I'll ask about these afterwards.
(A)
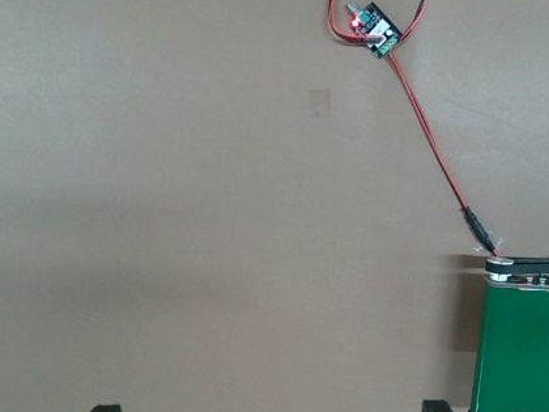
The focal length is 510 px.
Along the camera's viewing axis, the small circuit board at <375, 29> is 53.4 centimeters out.
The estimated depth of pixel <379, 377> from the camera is 59.3 centimeters.
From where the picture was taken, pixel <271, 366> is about 59.7 centimeters away.
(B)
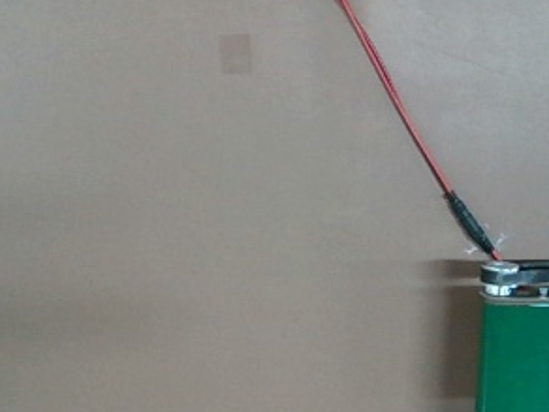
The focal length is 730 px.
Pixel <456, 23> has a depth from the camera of 56.5 centimeters.
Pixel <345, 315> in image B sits 59.5 centimeters from the camera.
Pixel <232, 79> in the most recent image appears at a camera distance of 56.1 centimeters.
